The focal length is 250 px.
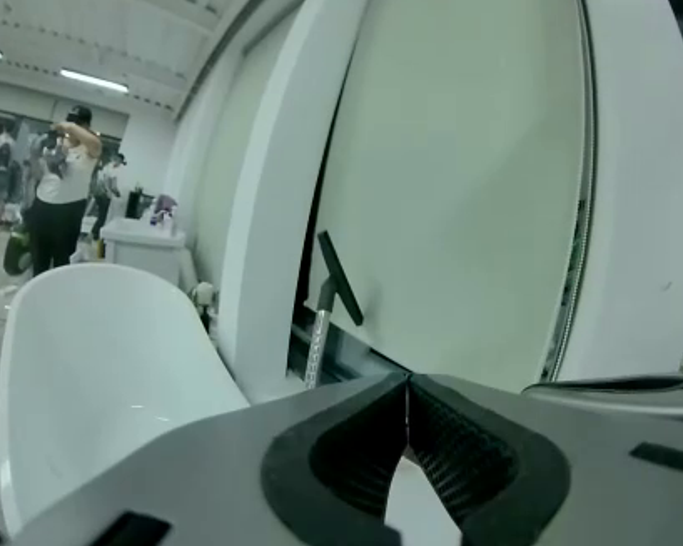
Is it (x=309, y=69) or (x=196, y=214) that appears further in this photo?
(x=196, y=214)

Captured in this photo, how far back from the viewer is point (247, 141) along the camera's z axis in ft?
4.66

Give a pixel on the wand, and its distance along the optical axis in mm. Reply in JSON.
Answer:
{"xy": [316, 326], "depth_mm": 597}

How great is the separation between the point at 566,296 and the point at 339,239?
62.6cm

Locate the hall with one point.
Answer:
(60, 187)

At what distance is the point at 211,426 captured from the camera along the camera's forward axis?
0.235 ft

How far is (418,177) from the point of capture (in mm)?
567

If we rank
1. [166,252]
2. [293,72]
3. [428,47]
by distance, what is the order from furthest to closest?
[166,252] > [293,72] > [428,47]

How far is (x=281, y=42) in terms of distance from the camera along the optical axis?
1375mm

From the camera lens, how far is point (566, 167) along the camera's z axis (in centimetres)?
30.7

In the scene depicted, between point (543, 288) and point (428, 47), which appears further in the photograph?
point (428, 47)

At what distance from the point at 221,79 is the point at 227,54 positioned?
1.003 feet

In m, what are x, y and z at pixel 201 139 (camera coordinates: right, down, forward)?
(-1.343, -1.183, 2.098)

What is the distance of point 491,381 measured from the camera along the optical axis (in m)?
0.41

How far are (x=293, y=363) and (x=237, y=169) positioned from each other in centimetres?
115.7

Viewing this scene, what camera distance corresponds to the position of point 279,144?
77.0 cm

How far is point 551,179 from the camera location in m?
0.33

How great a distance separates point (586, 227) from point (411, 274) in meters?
0.38

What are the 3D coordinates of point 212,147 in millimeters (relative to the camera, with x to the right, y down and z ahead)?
(-1172, -1062, 2042)
